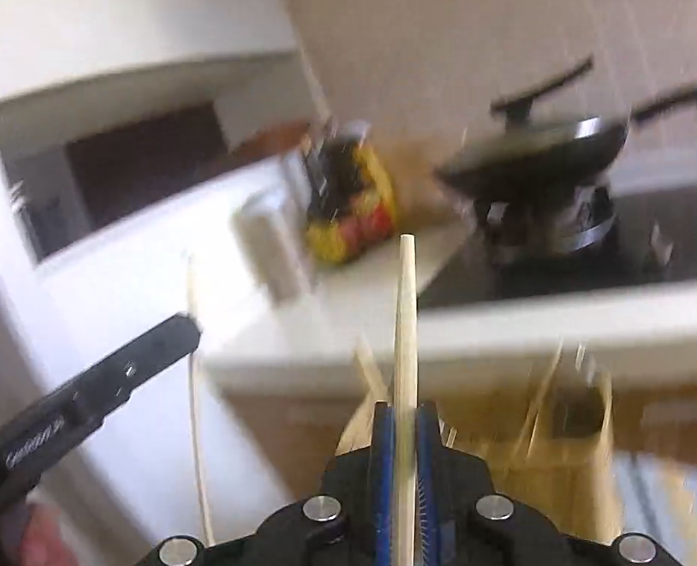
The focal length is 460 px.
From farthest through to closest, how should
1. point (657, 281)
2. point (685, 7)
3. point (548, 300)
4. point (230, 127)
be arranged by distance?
point (230, 127) → point (685, 7) → point (548, 300) → point (657, 281)

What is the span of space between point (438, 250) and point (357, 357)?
0.338 metres

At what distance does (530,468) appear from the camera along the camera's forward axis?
242 mm

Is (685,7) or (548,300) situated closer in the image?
(548,300)

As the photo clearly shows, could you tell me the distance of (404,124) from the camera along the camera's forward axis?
0.993 metres

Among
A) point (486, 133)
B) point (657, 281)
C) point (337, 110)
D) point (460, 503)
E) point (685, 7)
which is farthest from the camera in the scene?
point (337, 110)

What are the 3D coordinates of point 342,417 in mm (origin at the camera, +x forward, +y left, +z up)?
(606, 10, -181)

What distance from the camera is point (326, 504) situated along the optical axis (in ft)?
0.266

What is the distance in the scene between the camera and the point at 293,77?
1.050m

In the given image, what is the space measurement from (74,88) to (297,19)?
60.6 centimetres

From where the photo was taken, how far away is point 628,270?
448 mm

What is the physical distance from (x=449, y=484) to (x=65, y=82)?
29.69 inches

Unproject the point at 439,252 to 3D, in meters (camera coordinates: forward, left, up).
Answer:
(0.784, -0.157, 0.054)

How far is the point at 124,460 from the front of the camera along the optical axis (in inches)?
22.63

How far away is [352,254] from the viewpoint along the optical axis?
35.89 inches

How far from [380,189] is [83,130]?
684mm

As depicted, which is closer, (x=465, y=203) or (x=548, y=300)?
(x=548, y=300)

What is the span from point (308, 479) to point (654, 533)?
1.935ft

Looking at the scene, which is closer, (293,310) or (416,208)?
(293,310)

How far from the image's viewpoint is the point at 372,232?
957mm

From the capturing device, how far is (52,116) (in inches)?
26.37

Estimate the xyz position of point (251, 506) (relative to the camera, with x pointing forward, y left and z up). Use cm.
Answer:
(73.3, 18.2, -39.0)

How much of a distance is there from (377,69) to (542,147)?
59.4 centimetres
